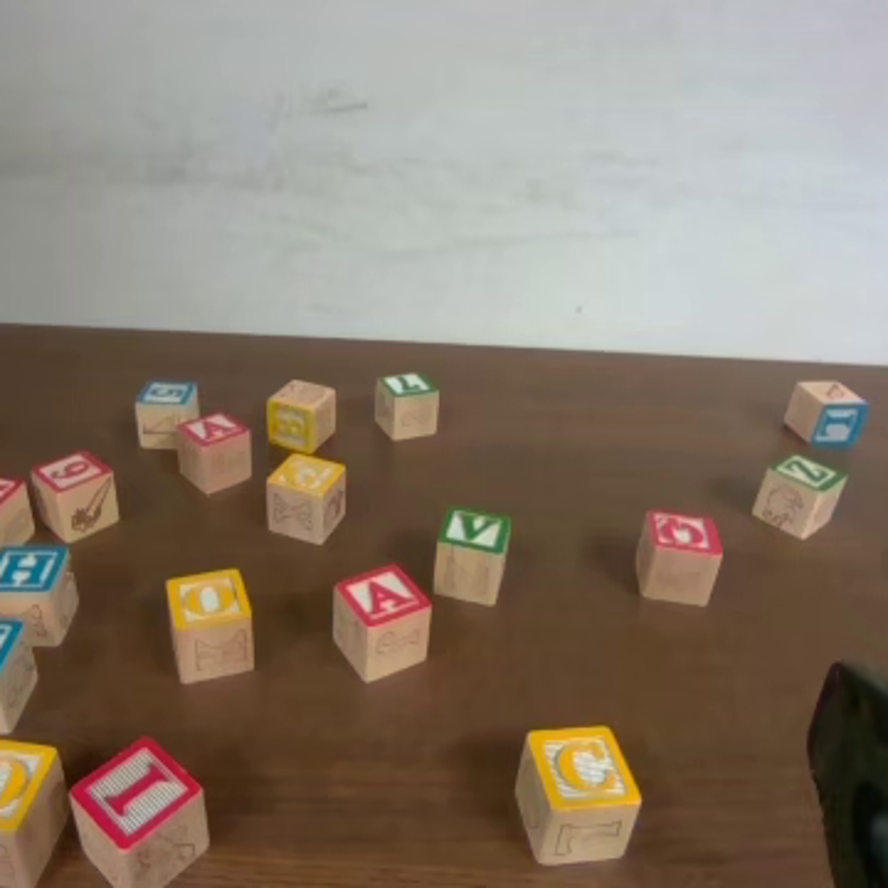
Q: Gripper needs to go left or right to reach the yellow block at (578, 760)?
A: right
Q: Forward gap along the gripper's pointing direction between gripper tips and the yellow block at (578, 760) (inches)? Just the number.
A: 4.7
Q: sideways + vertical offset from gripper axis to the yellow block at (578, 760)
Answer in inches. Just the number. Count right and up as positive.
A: 2.7, -5.3
